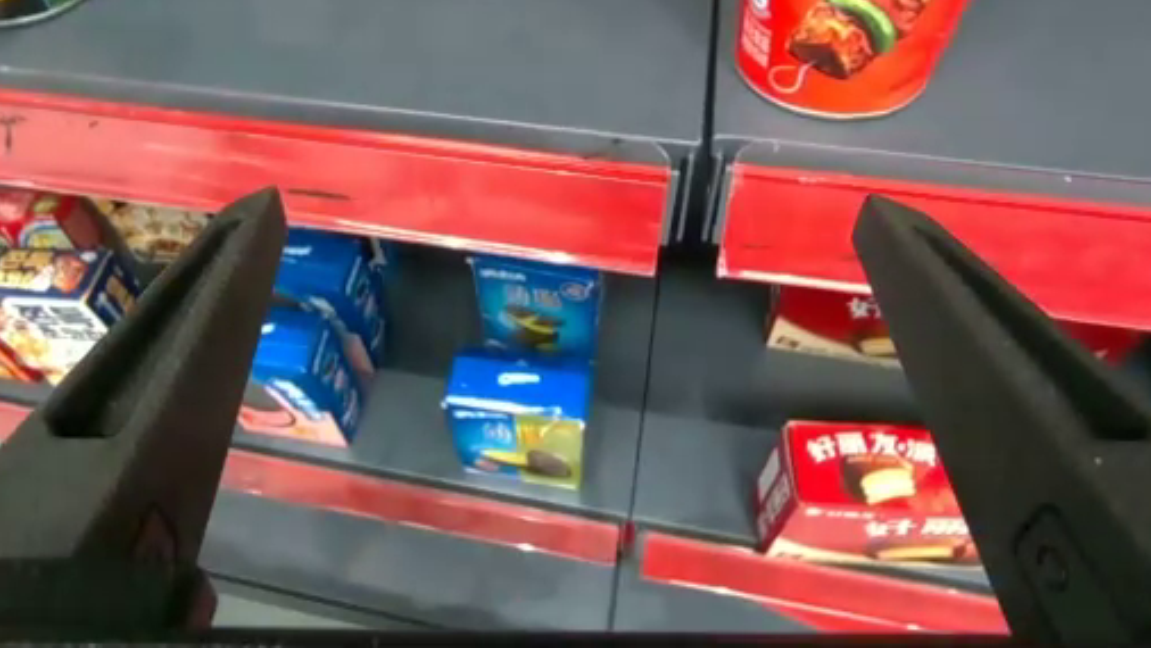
How far from the camera would you say the cracker box at pixel column 517, row 399 is? Measure in inches.
19.2 inches.
Determine whether the cracker box at pixel column 517, row 399 is wider than 2.2 inches. Write 1 for yes and 0 for no.
1
Tell me how far into the scene the red box at pixel column 856, row 499 sits, measured from the camera. Measure in inches.
17.4 inches.
So how far is the cracker box at pixel column 517, row 399 from the red box at pixel column 856, row 499? Measure in inches.
8.4 inches.
